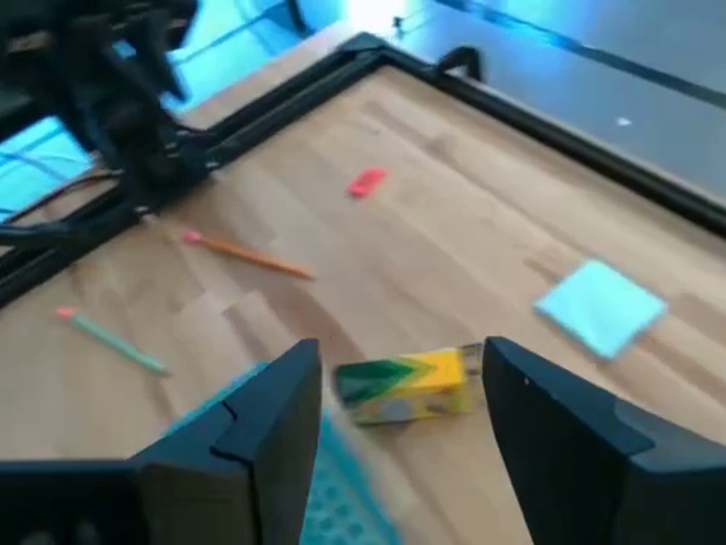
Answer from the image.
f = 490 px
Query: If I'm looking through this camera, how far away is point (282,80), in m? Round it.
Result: Roughly 0.79 metres.
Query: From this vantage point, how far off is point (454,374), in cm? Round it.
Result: Roughly 36 centimetres.
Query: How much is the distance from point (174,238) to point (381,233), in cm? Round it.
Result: Roughly 27 centimetres.
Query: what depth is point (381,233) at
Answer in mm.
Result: Roughly 553 millimetres.
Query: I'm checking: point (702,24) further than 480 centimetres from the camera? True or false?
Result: False.
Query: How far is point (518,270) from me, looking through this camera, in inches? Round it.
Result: Roughly 19 inches.
